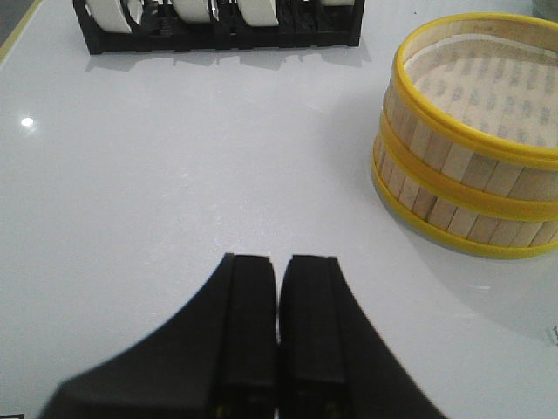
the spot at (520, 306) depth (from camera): 365 mm
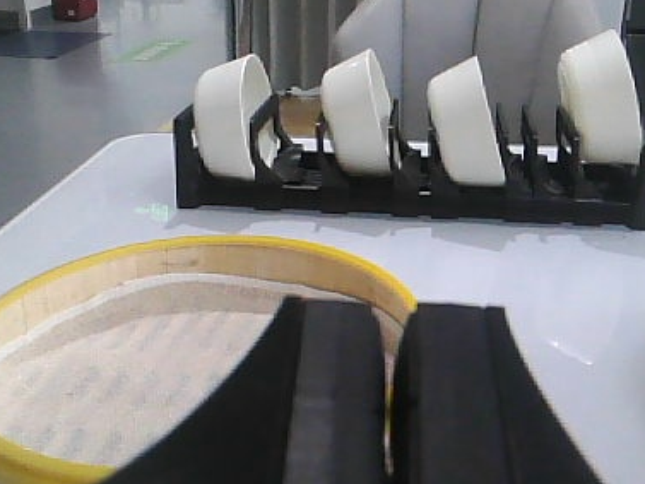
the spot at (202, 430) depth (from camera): 85 mm
